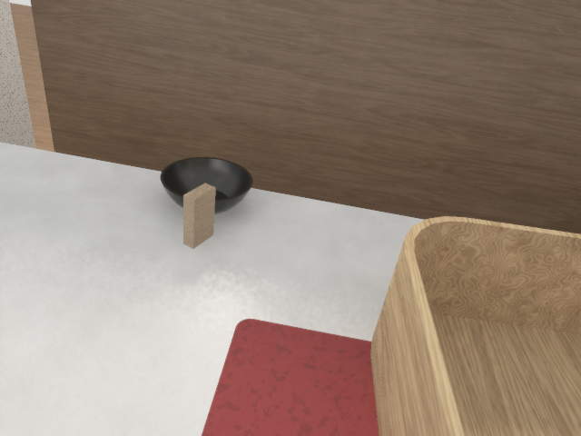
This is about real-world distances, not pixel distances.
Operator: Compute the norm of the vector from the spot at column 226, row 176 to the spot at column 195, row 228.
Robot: 0.119 m.
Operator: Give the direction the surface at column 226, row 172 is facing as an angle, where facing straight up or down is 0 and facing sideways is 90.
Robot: 62 degrees.
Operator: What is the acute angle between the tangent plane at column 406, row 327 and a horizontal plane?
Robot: 90 degrees.
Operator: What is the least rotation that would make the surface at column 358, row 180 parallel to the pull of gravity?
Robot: 0 degrees.
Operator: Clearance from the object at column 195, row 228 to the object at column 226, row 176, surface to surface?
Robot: 0.004 m.
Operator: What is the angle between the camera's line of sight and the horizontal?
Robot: 33 degrees.
